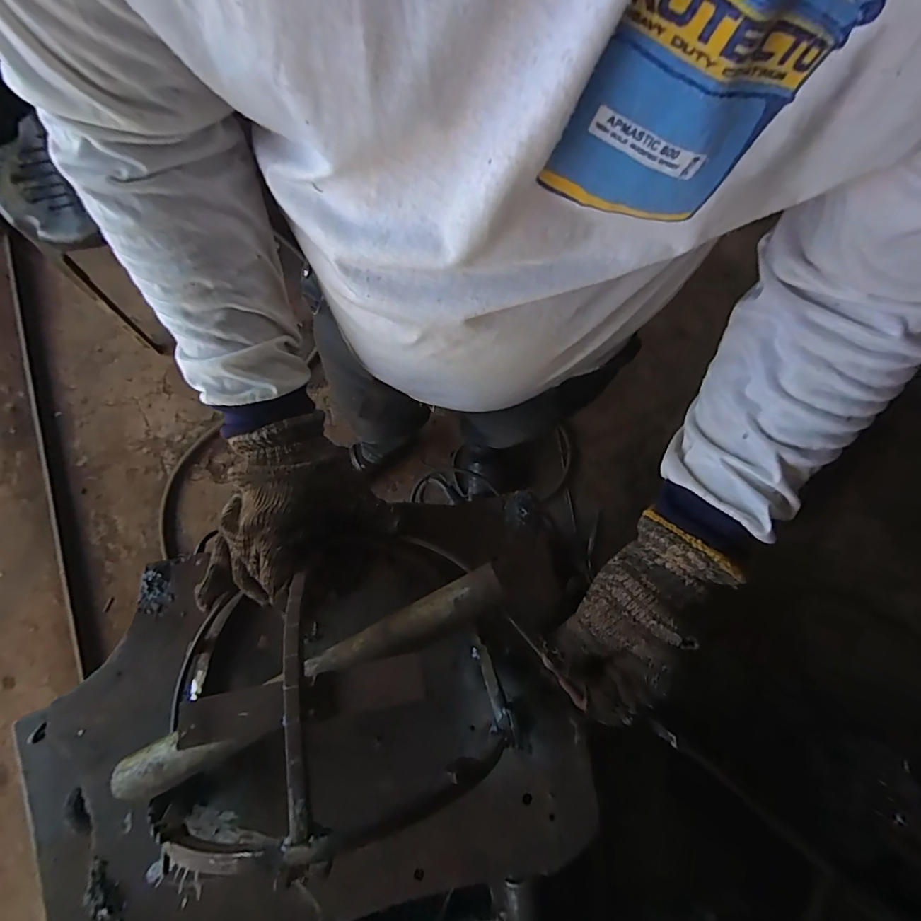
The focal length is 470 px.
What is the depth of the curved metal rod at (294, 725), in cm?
28.5
